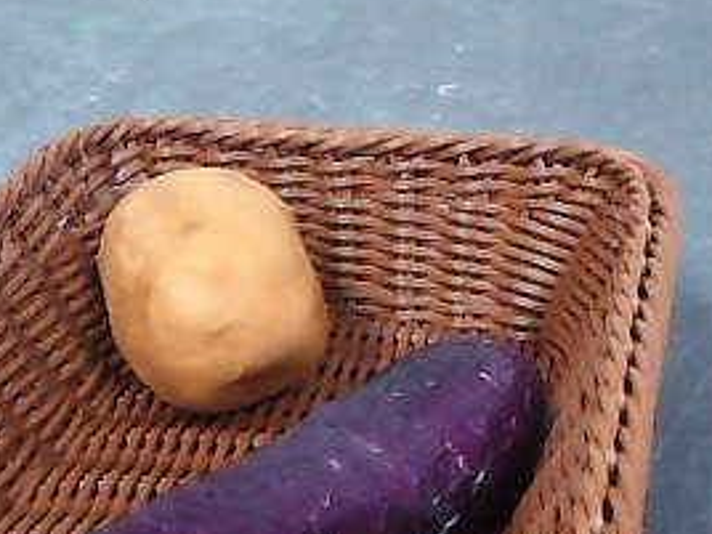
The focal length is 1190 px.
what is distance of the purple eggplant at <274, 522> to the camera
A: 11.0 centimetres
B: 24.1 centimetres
B
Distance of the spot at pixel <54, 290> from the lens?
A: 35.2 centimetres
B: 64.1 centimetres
A
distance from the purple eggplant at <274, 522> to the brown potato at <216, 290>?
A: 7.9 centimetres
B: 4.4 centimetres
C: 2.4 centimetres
A
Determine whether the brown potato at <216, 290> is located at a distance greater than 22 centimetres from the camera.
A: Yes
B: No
A
